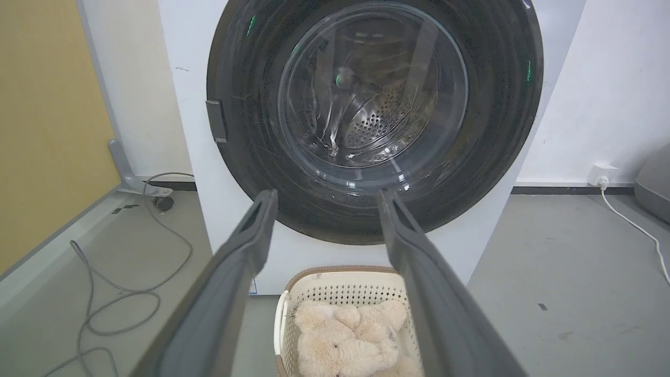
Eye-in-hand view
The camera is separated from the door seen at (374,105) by 46.3 cm.
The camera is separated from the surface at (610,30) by 82.4 cm.
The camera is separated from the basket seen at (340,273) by 56.4 cm.
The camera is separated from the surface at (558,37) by 37.0 cm.
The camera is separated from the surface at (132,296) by 65.6 cm.
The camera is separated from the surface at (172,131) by 97.4 cm.
